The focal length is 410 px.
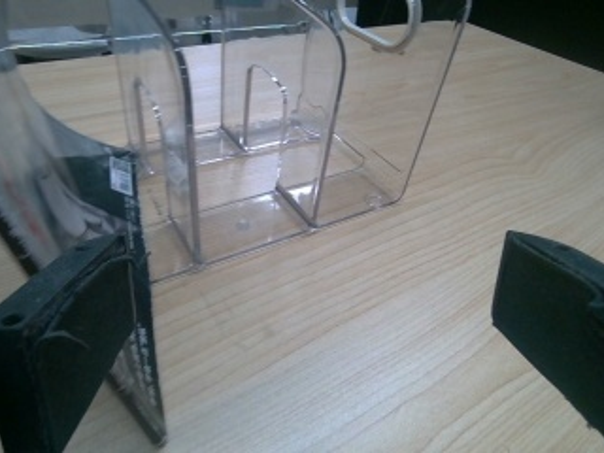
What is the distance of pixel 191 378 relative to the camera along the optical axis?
0.186 metres

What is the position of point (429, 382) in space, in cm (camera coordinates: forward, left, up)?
(20.3, -6.1, -7.6)

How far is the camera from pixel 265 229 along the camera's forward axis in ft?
0.878

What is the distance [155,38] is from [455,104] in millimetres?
370

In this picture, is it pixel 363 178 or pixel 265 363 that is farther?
pixel 363 178

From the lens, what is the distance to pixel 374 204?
30.3 centimetres

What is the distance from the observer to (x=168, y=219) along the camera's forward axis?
0.845 ft

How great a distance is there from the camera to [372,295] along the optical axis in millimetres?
240

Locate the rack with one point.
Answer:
(282, 121)

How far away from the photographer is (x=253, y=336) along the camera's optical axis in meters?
0.207

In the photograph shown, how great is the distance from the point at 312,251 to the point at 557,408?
14.6 centimetres

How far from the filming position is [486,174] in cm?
35.7

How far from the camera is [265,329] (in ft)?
0.693

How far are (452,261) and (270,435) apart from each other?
0.526ft

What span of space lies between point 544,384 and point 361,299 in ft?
0.318

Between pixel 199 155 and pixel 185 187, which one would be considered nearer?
pixel 185 187

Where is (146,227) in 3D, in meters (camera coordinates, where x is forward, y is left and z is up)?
(0.251, 0.098, -0.001)

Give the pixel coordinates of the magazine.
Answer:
(38, 170)
